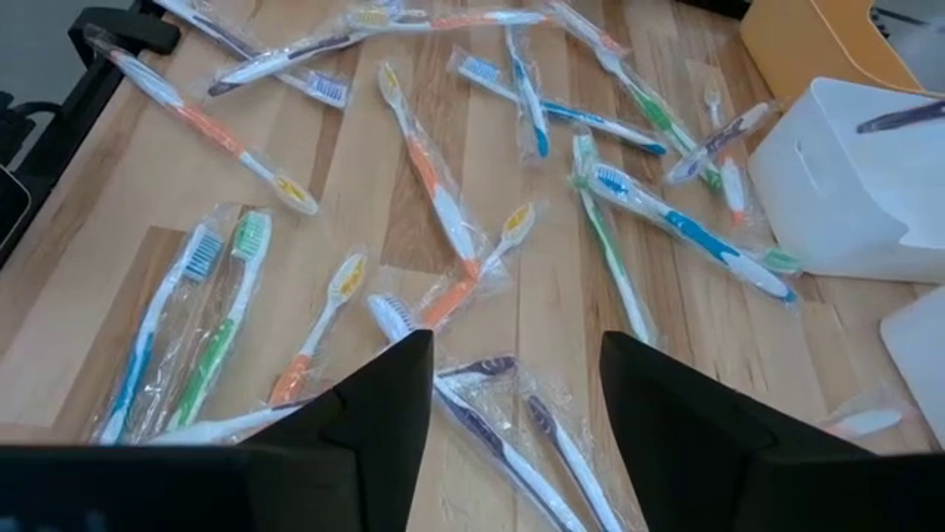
What is the Euclidean distance from the gripper fingertips to the blue-and-white toothbrush at 192,268 (centimeters)?
Answer: 21.9
From the tips of the fingers, how far forward along the approach axis is the green-handled toothbrush at 254,228 (centimeters)?
Answer: 16.6
In this wrist-cam shot, is the green-handled toothbrush at 254,228 right of the fingers?
Answer: No.
